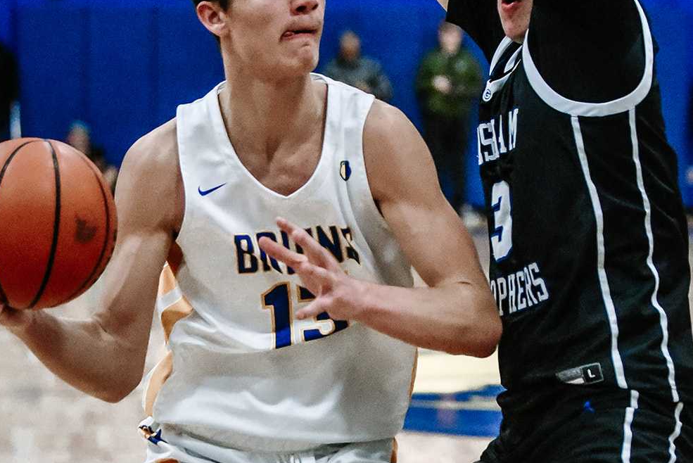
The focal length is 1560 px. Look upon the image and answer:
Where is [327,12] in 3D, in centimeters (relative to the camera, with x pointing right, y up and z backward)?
(-21, 237, -1684)

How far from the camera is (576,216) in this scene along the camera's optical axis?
116 inches

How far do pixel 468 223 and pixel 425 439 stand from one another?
997cm

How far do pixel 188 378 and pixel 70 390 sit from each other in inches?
190

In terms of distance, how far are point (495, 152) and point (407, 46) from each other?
14268 mm

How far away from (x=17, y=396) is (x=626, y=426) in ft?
17.4

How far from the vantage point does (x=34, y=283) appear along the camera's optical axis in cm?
295

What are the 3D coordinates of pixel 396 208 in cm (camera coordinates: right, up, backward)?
(10, 5, -325)

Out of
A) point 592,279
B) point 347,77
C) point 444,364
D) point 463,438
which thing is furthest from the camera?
point 347,77

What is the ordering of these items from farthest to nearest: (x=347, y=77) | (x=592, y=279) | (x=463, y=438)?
(x=347, y=77)
(x=463, y=438)
(x=592, y=279)

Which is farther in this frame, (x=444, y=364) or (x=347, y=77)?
(x=347, y=77)

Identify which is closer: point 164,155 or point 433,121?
point 164,155

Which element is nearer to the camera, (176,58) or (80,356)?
(80,356)

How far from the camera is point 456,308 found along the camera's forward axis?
3.04 meters

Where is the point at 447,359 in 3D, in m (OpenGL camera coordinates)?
(0.55, -0.71, -8.56)

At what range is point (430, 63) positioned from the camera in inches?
640

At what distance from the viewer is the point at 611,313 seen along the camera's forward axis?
2.93 m

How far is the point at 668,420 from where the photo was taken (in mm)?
2927

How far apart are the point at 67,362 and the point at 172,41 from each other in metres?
14.2

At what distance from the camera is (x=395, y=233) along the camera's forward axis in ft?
10.7

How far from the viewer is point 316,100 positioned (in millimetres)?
3394

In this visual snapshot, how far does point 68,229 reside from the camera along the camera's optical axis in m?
3.02

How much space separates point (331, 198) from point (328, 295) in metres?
0.43
